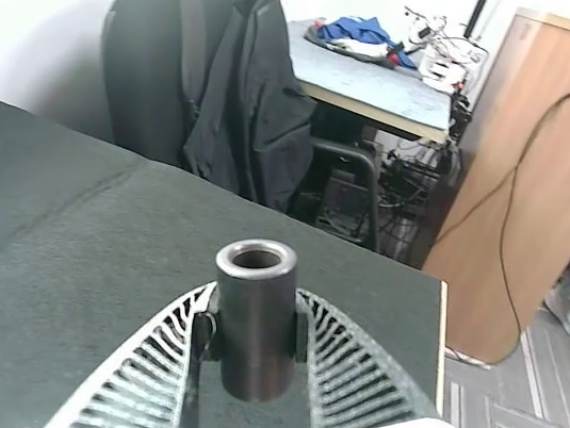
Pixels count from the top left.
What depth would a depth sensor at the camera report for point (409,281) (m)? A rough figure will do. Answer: 0.40
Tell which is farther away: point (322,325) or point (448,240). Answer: point (448,240)
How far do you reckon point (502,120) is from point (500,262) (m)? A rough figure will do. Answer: 0.34
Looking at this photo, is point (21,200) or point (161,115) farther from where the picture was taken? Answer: point (161,115)
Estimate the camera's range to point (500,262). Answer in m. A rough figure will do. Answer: 1.18
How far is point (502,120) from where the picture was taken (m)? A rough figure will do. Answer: 1.07
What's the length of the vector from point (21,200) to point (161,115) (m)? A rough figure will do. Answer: 0.29
